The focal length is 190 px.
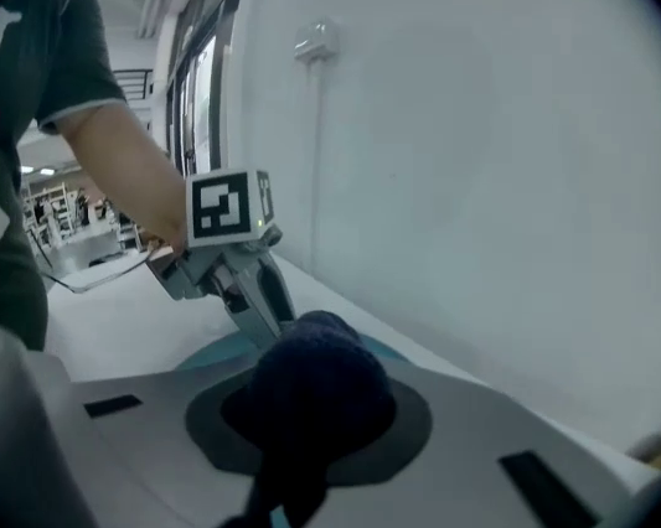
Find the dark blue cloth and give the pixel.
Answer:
[314,371]

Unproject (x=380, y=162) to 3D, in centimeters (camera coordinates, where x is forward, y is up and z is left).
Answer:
(28.2, 16.6, -8.4)

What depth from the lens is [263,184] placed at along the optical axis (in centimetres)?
15.1

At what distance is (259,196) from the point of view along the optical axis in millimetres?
140

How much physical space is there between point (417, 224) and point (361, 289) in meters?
0.173

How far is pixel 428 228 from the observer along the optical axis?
27.1cm

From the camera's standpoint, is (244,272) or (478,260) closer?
(244,272)

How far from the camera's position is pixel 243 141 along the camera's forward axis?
0.464 meters

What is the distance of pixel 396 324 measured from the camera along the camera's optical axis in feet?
1.181

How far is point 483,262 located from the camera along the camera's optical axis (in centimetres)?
23.3

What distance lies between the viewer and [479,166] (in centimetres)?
19.7

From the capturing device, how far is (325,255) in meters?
0.418

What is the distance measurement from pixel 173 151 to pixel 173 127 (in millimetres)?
365

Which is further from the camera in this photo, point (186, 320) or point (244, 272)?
point (186, 320)

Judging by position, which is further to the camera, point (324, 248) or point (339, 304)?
point (324, 248)

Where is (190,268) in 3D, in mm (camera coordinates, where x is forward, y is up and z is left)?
(138, -5, 121)

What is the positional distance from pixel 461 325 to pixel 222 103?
1.820 metres
